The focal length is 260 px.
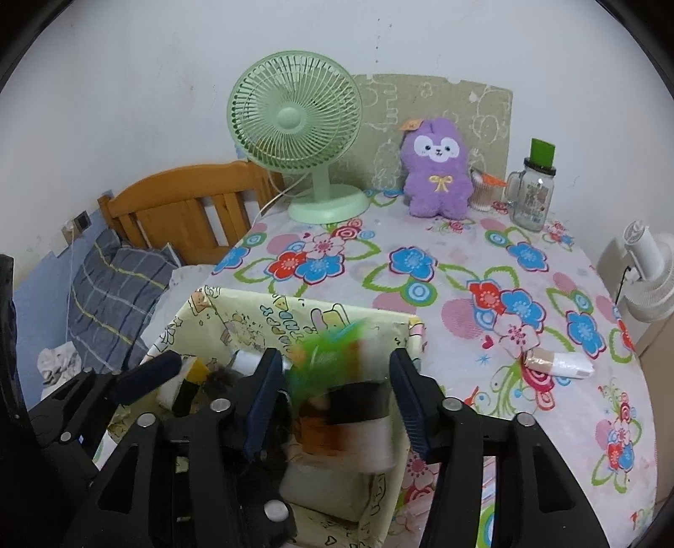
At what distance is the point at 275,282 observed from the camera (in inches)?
14.59

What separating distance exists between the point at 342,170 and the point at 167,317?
1.724ft

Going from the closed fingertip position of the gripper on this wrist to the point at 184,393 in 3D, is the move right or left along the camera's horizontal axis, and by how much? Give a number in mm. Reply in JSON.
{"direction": "left", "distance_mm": 118}

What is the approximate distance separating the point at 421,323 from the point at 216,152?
0.717m

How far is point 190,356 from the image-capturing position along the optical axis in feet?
0.602

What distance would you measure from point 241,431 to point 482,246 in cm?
44.0

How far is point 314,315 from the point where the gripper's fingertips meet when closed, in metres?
0.068

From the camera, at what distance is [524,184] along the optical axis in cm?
37.6

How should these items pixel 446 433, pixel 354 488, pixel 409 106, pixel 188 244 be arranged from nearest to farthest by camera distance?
pixel 446 433, pixel 354 488, pixel 409 106, pixel 188 244

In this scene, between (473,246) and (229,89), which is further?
(229,89)

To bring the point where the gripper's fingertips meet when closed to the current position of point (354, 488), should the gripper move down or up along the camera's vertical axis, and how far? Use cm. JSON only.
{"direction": "down", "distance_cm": 8.9}

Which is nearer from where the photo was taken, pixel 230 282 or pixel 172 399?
pixel 172 399

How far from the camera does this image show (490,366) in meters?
0.230

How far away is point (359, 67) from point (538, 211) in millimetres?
476

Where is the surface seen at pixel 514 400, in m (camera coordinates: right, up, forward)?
(0.179, -0.111, 0.195)

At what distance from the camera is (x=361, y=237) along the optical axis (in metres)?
0.436

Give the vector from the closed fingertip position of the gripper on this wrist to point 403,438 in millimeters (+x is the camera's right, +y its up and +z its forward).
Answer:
(33, -38, -18)

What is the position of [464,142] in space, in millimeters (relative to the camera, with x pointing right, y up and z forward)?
(292, 329, 462)

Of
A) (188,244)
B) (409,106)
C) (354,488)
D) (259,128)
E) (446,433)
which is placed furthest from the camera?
(188,244)

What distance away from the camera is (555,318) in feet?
0.835

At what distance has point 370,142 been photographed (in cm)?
52.5

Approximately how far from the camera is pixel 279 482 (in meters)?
0.140

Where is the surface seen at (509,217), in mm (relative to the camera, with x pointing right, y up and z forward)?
(380, 155, 454)

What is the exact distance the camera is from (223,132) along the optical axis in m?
0.562

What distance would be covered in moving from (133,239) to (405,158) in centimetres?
114.3

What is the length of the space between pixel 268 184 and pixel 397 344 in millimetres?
567

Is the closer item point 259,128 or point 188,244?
point 259,128
